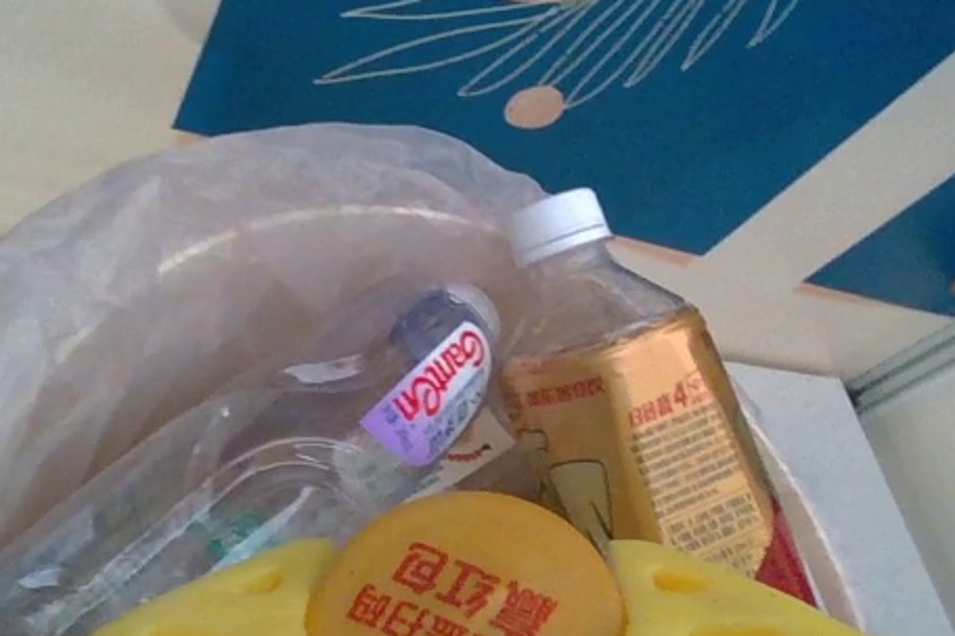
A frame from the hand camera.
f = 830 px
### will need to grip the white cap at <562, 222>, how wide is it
16 mm

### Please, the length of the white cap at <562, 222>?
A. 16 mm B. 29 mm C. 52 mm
B.

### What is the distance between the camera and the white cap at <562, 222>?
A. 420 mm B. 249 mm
B.

